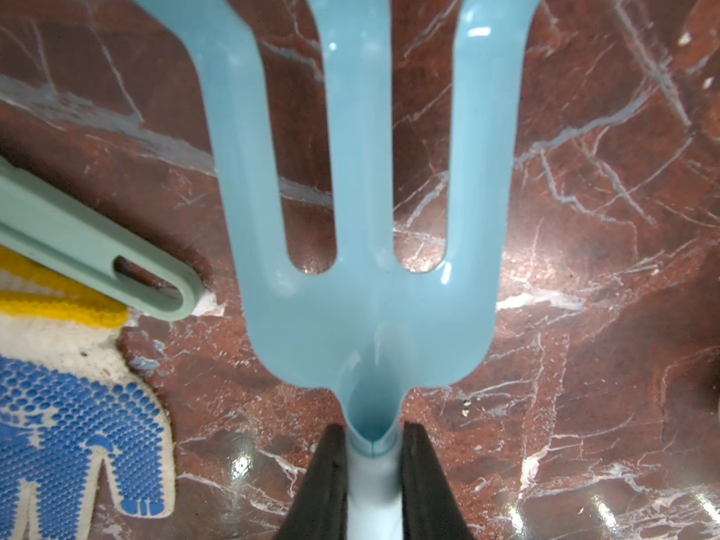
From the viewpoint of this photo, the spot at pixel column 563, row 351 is 13.1 cm away.
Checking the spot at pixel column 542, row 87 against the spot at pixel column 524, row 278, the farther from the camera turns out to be the spot at pixel column 524, row 278.
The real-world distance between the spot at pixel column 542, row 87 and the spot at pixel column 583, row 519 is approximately 26.9 cm.
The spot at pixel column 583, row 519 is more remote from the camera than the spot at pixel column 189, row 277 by 10.0 cm.
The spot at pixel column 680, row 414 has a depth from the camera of 15.4 cm.
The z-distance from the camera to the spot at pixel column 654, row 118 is 8.7 cm.
